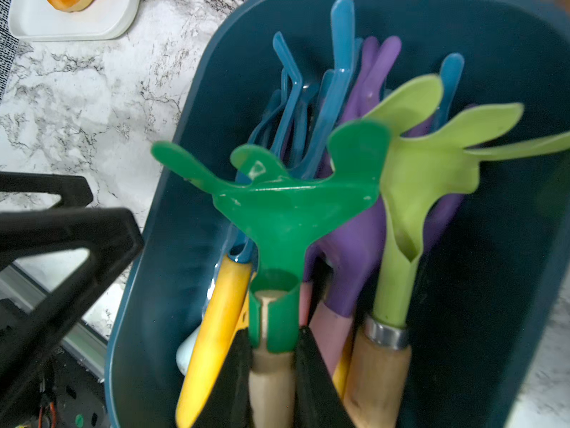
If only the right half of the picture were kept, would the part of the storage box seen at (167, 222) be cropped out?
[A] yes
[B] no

[A] yes

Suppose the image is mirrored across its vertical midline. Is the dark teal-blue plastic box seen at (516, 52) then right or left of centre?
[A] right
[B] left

[B] left

